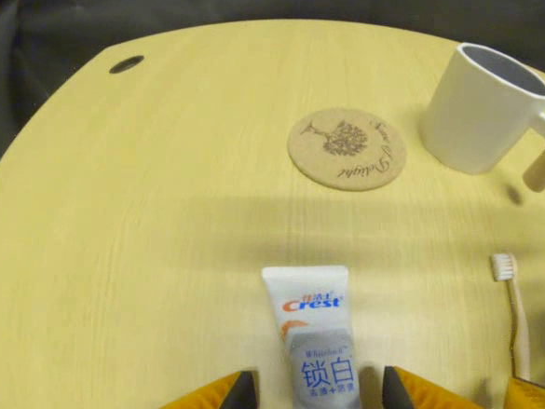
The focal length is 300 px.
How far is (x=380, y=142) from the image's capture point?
0.24 metres

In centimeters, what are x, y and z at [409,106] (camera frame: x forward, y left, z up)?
(27.1, -13.5, 12.1)

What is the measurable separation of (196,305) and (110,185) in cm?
15.1

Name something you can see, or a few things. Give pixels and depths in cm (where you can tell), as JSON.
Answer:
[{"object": "cup", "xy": [483, 108], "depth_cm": 16.4}, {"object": "coaster", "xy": [346, 147], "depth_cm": 24.1}, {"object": "wooden desktop", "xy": [137, 218], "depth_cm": 22.6}, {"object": "white toothpaste tube", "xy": [319, 375]}, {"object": "toothbrush", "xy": [516, 309], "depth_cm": 15.5}]

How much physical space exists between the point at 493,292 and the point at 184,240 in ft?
0.78

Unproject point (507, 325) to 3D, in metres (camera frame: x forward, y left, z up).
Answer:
(0.156, -0.177, -0.098)

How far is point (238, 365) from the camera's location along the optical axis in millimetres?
162

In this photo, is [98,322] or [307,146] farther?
[307,146]

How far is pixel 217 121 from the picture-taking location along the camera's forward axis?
273mm

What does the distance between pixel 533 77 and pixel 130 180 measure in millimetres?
363

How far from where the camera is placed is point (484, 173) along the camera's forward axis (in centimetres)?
22.7

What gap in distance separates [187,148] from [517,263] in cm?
30.6

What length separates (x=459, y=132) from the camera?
0.20 metres

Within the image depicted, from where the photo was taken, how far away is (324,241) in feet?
0.67

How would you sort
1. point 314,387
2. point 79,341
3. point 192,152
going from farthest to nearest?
point 192,152, point 79,341, point 314,387

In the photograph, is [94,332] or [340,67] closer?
[94,332]

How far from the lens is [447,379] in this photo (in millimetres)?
142

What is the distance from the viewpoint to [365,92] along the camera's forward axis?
28.4 centimetres
